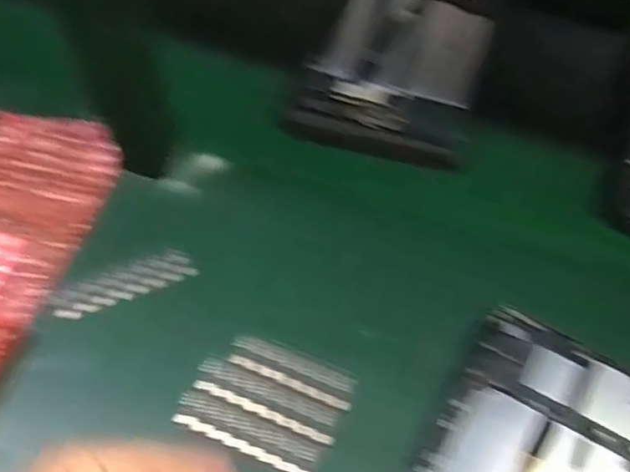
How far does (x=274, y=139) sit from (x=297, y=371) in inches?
11.14

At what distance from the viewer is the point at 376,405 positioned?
54.7cm

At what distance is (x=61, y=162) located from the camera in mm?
529

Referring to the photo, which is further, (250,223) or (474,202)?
(250,223)

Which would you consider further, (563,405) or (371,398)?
(371,398)

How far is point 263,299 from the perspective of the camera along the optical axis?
2.053 ft

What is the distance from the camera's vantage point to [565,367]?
0.41m

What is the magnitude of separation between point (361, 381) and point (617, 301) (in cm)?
24.3

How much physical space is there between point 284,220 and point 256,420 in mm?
260

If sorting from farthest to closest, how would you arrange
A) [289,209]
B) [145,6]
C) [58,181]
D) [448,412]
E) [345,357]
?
[145,6] > [289,209] > [345,357] > [58,181] > [448,412]

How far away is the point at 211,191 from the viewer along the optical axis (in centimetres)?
65.1

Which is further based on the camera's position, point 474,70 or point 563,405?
point 474,70

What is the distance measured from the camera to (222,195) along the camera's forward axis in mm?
650

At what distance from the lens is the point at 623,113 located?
20.74 inches

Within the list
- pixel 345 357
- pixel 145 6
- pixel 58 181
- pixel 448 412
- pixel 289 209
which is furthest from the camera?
pixel 145 6

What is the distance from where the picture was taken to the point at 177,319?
2.067ft

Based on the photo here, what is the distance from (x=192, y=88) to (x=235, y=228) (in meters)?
0.15

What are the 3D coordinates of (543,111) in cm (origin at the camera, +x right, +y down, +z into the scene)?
(20.4, -11.1, 56.3)

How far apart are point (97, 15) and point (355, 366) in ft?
2.08

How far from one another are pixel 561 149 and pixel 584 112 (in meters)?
0.04

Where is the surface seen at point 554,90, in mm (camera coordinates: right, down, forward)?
(215, -131, 566)

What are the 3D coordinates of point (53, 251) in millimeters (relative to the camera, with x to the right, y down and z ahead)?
(-188, 11, 489)

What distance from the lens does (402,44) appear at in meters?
0.60
